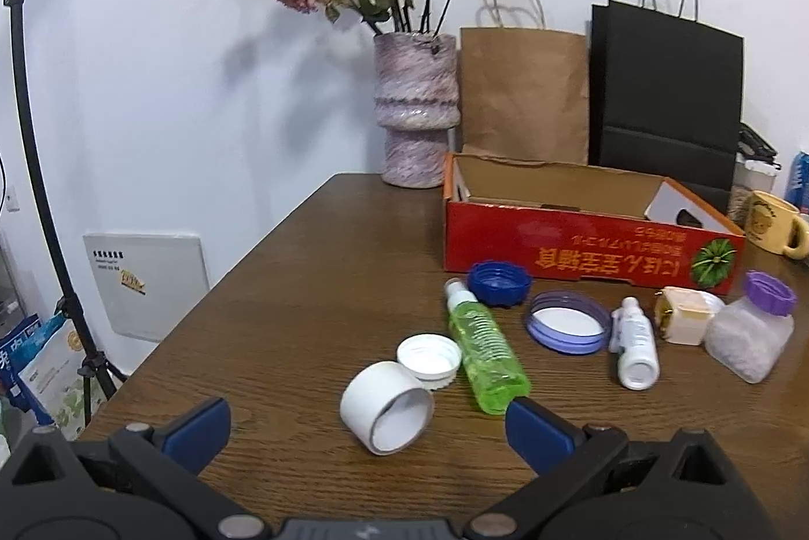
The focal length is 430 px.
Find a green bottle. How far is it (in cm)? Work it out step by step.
Position in the image: (483, 351)
Edge pixels: (461, 354), (503, 334)
Apparent size = sqrt((503 - 461)^2 + (354 - 334)^2) = 47 px
True size: about 2.9 cm
Distance from the camera = focal length * true size / apparent size = 430 * 2.9 / 47 = 26.5 cm
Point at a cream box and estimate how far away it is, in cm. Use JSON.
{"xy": [683, 314], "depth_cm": 27.6}
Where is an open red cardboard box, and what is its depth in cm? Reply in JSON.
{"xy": [587, 250], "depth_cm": 36.3}
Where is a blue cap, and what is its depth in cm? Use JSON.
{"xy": [499, 283], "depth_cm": 36.3}
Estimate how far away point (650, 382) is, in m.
0.241
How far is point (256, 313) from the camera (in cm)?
35.4
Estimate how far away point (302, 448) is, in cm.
22.9
